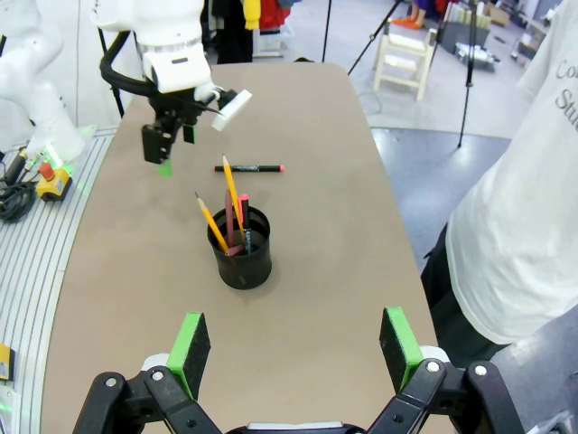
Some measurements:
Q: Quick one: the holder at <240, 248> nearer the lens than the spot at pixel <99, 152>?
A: Yes
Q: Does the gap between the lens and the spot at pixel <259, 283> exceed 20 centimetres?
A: Yes
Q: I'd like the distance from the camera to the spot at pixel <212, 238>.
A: ~43.2 centimetres
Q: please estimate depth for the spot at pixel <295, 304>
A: ~46.9 centimetres
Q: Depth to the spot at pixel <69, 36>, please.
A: ~81.1 centimetres
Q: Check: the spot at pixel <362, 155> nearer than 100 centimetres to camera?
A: Yes
